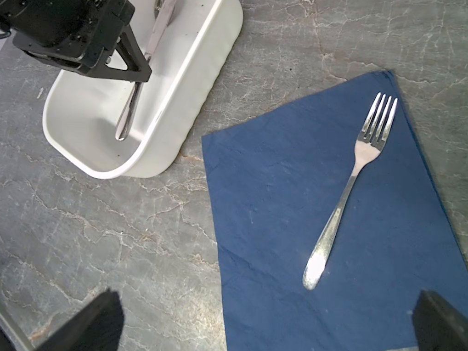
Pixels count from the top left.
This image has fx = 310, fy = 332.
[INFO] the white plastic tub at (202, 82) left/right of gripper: left
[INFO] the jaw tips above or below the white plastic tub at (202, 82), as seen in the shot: below
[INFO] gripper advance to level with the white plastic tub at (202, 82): 25.2 cm
